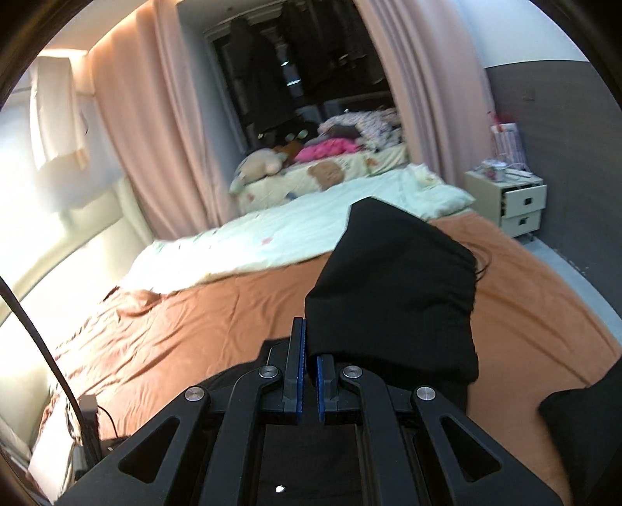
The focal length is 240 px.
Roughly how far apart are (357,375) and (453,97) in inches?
66.75

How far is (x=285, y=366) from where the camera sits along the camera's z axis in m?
0.080

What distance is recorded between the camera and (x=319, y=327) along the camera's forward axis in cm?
10.8

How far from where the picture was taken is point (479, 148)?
1.139 meters

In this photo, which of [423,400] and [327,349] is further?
[327,349]

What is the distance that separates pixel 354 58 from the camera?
1329 mm

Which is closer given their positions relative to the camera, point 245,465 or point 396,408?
point 245,465

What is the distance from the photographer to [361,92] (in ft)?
4.835

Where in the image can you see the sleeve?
(393,280)

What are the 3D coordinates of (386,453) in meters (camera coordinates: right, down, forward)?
(0.018, 0.044, 0.040)

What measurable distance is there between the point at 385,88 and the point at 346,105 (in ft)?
1.172

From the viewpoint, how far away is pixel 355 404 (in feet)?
0.204

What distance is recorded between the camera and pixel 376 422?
51mm

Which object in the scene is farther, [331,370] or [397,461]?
[331,370]

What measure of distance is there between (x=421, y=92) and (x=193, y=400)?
5.283 feet

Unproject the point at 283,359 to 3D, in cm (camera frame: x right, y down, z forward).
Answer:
(-0.9, 3.6, 8.4)

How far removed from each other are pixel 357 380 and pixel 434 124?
156.9cm

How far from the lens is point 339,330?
107 mm
